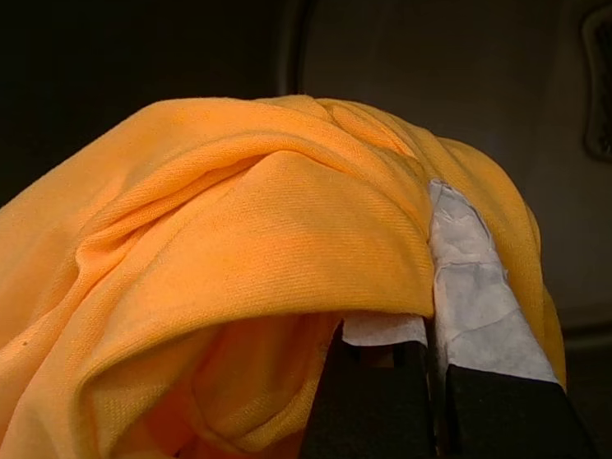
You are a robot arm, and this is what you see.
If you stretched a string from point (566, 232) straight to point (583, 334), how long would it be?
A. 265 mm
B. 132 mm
B

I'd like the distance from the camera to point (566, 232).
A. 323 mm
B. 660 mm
B

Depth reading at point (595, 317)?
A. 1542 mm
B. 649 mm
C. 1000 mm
B

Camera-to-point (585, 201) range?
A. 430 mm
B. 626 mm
B

